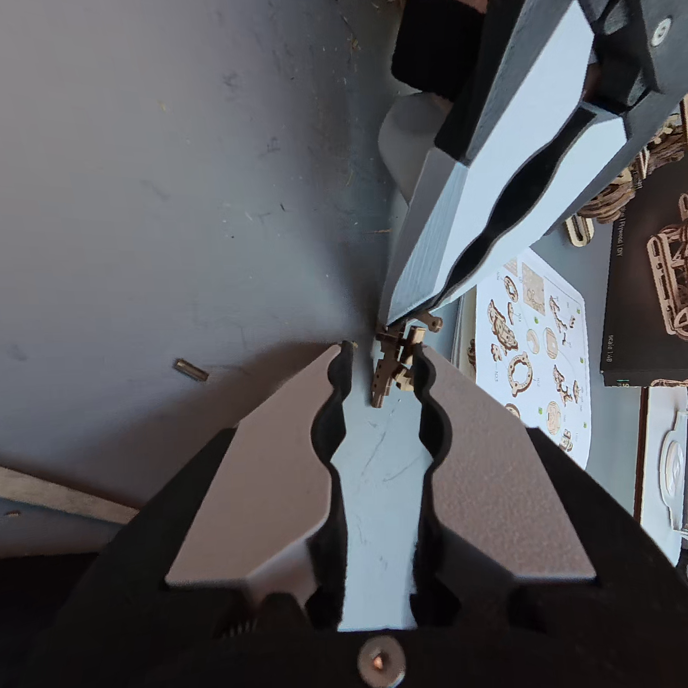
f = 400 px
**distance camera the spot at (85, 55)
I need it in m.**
The depth is 0.118 metres.

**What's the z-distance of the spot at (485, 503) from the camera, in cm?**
The camera is 7.1 centimetres from the spot at (485, 503).

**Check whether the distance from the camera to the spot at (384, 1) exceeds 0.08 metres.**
Yes

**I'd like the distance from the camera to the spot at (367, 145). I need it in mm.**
Close to 173 millimetres.

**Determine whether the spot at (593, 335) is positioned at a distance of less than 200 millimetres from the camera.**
No

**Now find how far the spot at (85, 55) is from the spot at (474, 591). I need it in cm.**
Somewhere around 15.3 centimetres.

